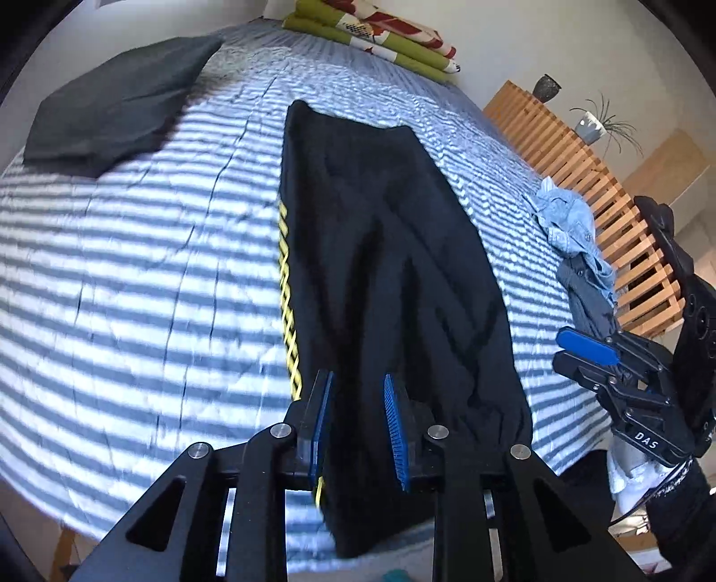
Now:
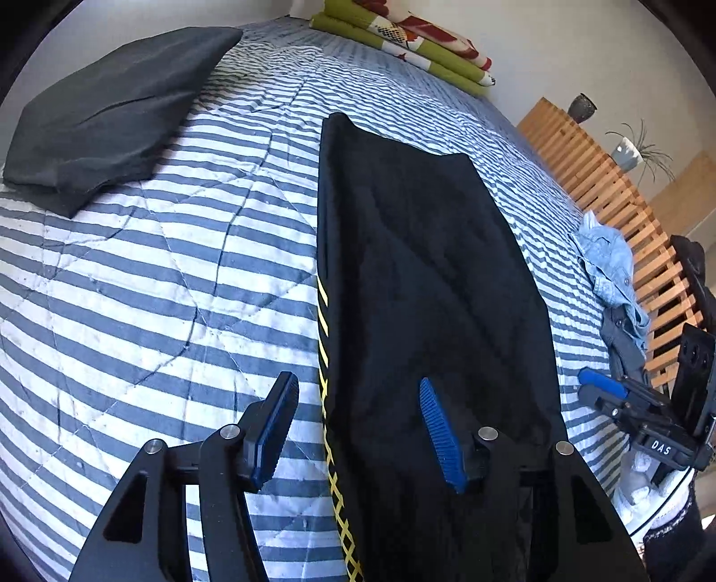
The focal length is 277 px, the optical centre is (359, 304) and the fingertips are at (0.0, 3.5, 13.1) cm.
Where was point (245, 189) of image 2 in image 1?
[228, 155]
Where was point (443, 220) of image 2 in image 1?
[388, 178]
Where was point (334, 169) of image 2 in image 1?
[294, 142]
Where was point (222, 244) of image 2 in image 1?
[211, 192]
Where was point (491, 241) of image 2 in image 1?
[431, 194]
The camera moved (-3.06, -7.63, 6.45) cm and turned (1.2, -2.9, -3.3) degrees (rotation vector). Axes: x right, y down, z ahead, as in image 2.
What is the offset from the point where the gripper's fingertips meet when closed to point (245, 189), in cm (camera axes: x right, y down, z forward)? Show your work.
Match in image 1: (228, 155)
Lens distortion: too large to triangulate
Depth by eye ≈ 20.3 cm
Right of the camera ≈ -9.5 cm
Down from the camera ≈ -9.6 cm
From the fingertips = (right, down, depth) - fingertips = (-9.5, -9.6, 20.3) - (0.0, 3.5, 13.1) = (-9.5, -13.1, 7.2) cm
Is that point where the fingertips would close? no
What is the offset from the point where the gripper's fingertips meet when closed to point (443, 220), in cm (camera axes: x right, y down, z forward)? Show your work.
Match in image 1: (388, 178)
Lens distortion: too large to triangulate
Depth by eye ≈ 27.0 cm
Right of the camera ≈ 8.8 cm
Down from the camera ≈ -8.8 cm
From the fingertips = (right, down, depth) - fingertips = (8.8, -8.8, 27.0) - (0.0, 3.5, 13.1) = (8.8, -12.3, 13.9) cm
Is that point where the fingertips would close? no
